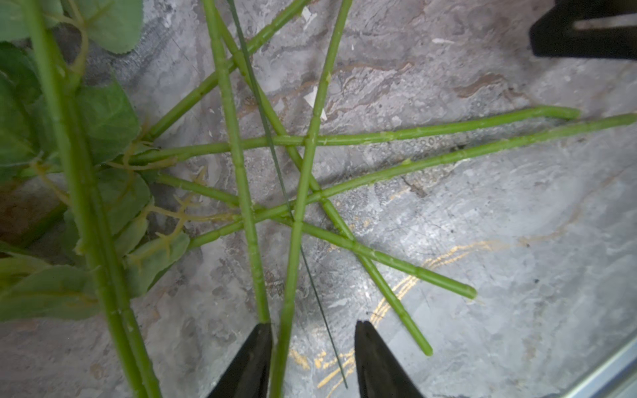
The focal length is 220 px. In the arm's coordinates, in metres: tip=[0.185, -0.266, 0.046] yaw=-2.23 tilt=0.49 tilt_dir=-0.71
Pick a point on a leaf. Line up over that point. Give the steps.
Leaf: pixel (149, 261)
Where the gripper would land: (311, 297)
Gap right in the picture ≈ -0.078 m
Gap up in the picture ≈ 0.024 m
Picture right, in the arm's axes = (cos(yaw), sin(yaw)) = (cos(-2.23), sin(-2.23)) = (-0.612, -0.790)
Picture up, in the arm's axes = (-sin(yaw), cos(yaw)) = (0.790, -0.612)
Move = gap right × picture right + gap up × picture up = -0.078 × (-0.612, -0.790) + 0.024 × (0.790, -0.612) = (0.067, 0.047) m
New position = tip + move = (0.185, -0.266) + (0.067, 0.047) = (0.252, -0.219) m
Length of the move = √(0.067² + 0.047²) = 0.082 m
Lined up before the move (within 0.02 m)? 0.082 ≥ 0.02, so no
